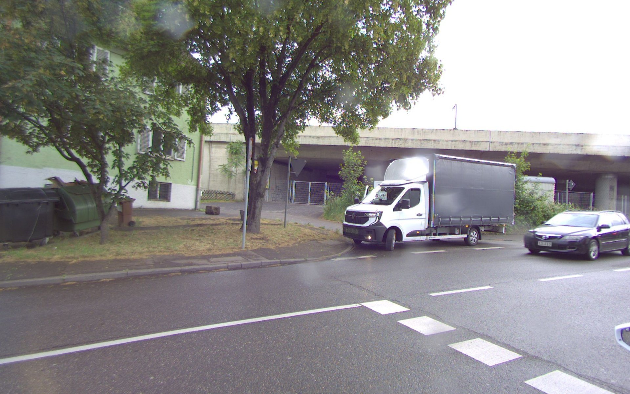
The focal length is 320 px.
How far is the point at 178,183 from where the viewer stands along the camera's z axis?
1745cm

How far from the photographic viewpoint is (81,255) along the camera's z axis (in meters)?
7.65

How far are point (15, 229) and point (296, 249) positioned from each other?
6.87 meters

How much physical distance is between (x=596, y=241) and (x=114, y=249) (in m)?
13.8

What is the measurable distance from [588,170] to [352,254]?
34530 mm

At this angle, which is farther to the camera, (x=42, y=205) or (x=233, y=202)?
(x=233, y=202)

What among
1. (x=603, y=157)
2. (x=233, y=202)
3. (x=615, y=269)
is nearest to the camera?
(x=615, y=269)

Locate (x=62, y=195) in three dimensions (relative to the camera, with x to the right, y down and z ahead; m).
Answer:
(-6.86, -0.09, 8.68)

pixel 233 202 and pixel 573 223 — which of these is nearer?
pixel 573 223

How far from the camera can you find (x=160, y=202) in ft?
54.9

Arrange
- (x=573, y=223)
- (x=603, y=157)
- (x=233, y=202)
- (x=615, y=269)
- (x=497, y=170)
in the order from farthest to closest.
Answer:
(x=603, y=157), (x=233, y=202), (x=497, y=170), (x=573, y=223), (x=615, y=269)

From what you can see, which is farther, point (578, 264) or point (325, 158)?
point (325, 158)

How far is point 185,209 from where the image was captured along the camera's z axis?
641 inches

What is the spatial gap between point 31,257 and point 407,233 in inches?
401

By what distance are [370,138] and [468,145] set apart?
28.4 ft

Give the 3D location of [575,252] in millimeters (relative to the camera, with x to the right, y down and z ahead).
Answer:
(8393, 1659, 10524)

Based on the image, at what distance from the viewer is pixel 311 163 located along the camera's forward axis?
133 feet

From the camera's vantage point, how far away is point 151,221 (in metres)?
11.6

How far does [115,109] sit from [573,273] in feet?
34.0

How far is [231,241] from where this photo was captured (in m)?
9.91

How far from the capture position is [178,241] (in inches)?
369

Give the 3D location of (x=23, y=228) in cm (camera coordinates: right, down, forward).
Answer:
(-715, 67, 787)

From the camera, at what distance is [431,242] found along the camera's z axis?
12.6 m
